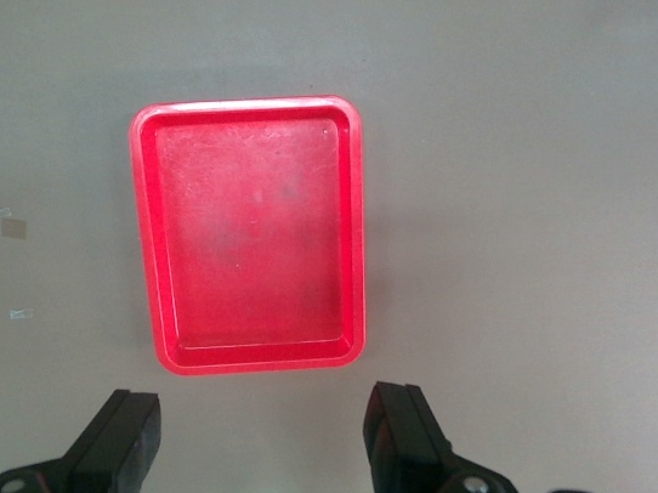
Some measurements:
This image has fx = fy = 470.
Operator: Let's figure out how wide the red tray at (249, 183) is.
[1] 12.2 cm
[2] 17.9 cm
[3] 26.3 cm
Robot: [3]
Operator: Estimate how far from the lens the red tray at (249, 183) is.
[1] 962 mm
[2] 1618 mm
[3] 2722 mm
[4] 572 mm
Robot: [4]
